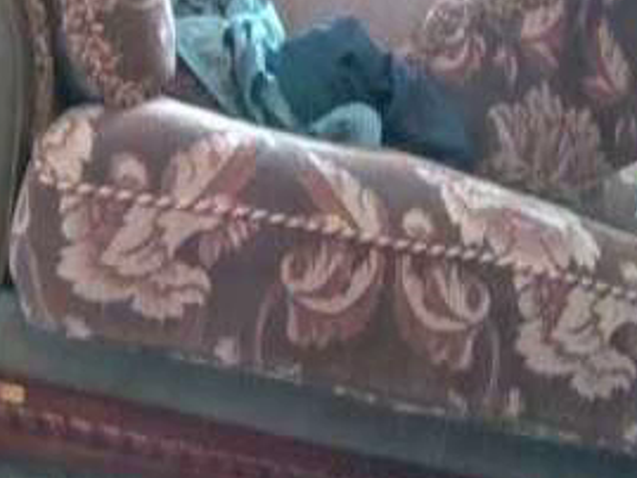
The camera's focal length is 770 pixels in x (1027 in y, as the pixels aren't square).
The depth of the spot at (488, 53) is 167.0 centimetres.
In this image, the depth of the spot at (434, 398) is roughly 105.2 centimetres.
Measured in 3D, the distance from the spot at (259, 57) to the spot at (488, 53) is 52.5 centimetres.
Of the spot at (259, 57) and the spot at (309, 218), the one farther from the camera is the spot at (259, 57).
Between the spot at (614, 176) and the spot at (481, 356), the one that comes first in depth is the spot at (481, 356).
